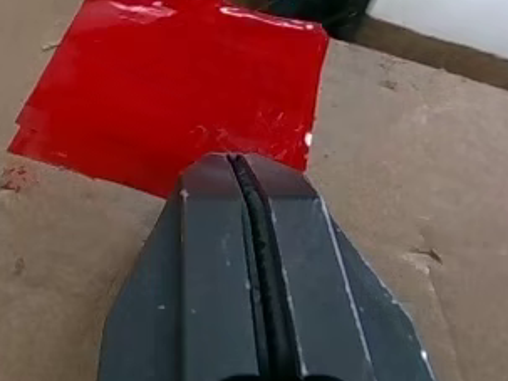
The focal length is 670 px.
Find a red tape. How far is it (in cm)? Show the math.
Pixel: (170, 78)
Edge pixels: (53, 54), (310, 130)
Span in pixels = sqrt((310 - 53)^2 + (130 - 54)^2) = 268 px
Real span ≈ 4.8 cm
Depth = focal length * real span / span in pixels = 670 * 4.8 / 268 = 12.0 cm
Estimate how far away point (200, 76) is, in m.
0.12
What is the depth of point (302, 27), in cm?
13.2
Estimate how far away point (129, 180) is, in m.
0.10
